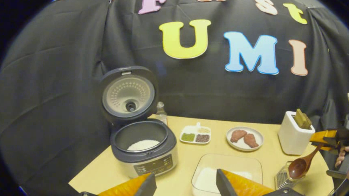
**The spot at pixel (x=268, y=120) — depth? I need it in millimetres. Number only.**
765

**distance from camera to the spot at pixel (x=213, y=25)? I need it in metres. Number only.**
0.706

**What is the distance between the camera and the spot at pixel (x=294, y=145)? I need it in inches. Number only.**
14.8

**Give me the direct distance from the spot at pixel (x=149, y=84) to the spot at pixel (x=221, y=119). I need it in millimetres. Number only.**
630

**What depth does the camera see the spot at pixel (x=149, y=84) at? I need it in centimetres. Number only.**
50.8

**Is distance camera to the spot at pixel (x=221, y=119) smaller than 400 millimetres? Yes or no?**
no

